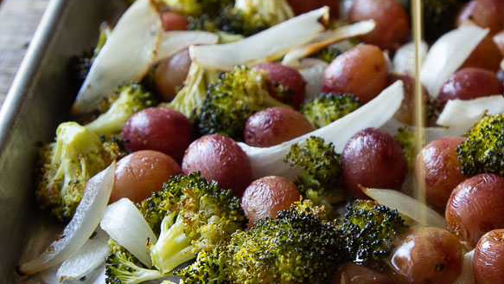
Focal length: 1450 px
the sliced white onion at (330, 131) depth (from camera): 20 in.
